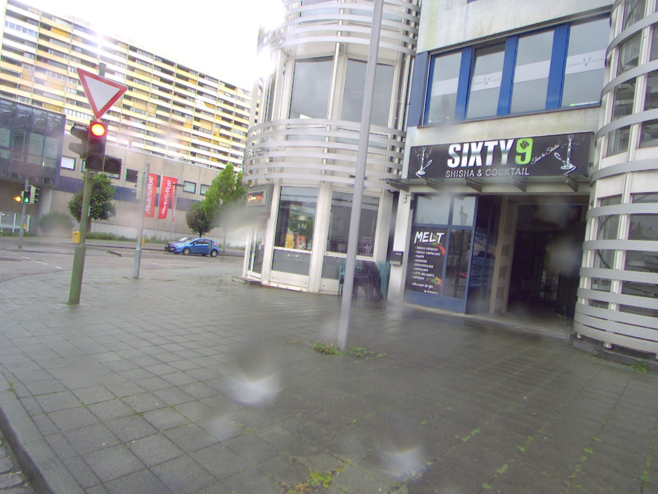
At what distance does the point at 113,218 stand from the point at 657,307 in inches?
2227

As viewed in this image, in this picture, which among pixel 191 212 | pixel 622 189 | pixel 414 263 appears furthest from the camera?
pixel 191 212

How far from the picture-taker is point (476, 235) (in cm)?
1052

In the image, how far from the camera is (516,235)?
40.6 ft

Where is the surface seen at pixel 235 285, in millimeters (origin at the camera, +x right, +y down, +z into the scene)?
(-2985, 1175, 13049)

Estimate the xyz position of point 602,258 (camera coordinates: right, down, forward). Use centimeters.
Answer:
(561, 22, 810)

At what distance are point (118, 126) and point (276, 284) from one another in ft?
22.5

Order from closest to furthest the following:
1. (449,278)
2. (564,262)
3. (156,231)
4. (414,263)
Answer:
1. (449,278)
2. (414,263)
3. (564,262)
4. (156,231)

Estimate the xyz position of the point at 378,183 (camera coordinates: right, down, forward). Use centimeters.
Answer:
(153, -185, 1230)

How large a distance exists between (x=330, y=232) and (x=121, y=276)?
6.57 m

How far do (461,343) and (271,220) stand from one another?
810 cm

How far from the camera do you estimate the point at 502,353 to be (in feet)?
20.6

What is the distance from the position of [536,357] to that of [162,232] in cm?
5630

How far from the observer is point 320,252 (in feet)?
41.1

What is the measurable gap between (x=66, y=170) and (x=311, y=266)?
48250 mm

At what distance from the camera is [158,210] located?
49652 millimetres

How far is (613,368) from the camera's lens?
6.18m

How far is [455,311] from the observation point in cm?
1056

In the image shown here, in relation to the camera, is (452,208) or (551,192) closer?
(551,192)

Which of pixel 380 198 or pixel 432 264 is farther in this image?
pixel 380 198

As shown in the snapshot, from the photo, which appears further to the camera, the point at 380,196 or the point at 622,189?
the point at 380,196

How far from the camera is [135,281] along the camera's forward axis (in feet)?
38.5

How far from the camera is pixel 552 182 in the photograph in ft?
29.9
